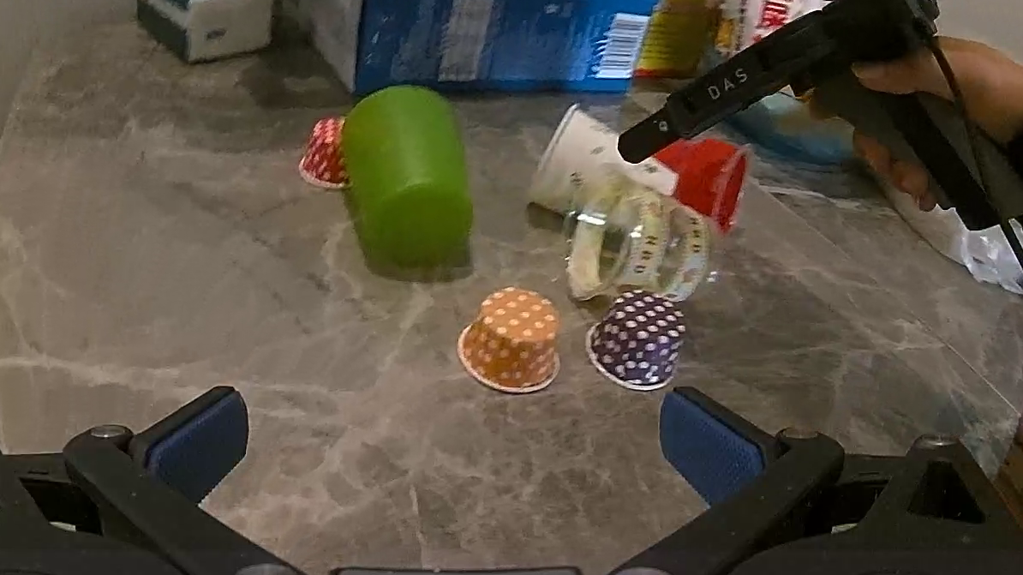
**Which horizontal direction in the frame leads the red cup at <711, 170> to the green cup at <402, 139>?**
left

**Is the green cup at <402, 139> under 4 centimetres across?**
no

